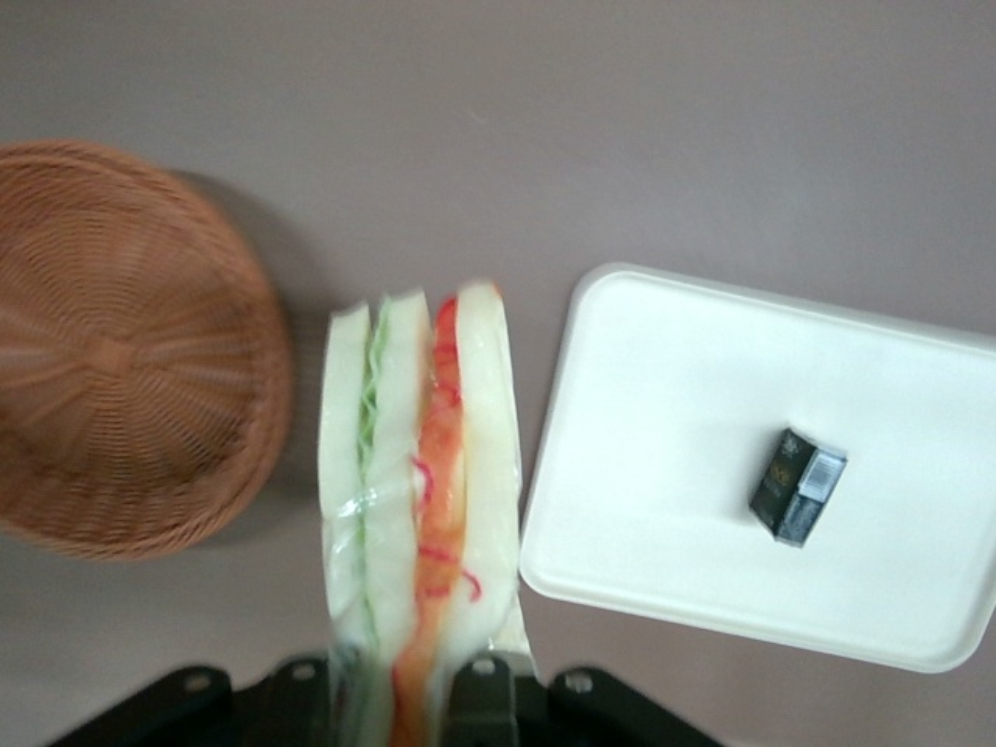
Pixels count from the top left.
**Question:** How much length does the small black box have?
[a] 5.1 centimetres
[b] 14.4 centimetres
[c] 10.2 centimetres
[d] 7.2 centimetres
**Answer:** d

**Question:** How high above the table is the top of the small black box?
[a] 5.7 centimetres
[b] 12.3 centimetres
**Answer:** a

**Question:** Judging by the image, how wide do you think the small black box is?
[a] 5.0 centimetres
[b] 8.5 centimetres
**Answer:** a

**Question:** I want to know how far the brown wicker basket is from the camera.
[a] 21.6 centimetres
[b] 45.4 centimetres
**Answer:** b

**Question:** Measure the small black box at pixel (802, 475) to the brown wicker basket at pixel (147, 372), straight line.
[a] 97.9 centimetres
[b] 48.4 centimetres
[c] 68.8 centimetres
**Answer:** b

